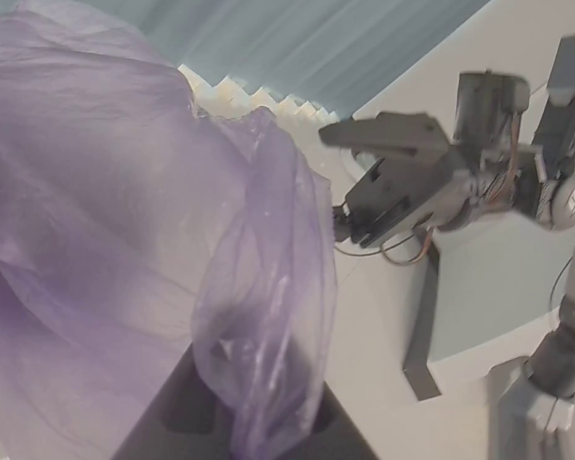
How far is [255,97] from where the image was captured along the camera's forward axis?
1.14m

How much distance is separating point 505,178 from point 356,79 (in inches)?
56.01

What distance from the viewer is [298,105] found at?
1416 millimetres

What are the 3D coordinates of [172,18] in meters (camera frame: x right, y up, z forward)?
(-0.268, 0.492, 0.606)

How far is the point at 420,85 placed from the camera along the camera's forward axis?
1.75m

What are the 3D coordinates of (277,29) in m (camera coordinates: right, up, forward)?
(-0.014, 0.602, 0.840)

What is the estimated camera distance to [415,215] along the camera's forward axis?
0.23 metres

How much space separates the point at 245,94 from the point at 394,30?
729mm

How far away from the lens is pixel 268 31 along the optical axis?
800 mm

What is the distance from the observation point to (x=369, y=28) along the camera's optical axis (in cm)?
106.4

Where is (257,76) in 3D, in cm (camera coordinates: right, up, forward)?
(-9.8, 53.2, 101.9)

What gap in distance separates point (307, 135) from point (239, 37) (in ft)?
2.25

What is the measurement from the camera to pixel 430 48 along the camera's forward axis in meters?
1.59

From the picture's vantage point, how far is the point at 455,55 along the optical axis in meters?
1.60

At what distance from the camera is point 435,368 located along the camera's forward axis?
39.25 inches

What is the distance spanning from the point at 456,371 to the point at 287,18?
48.36 inches
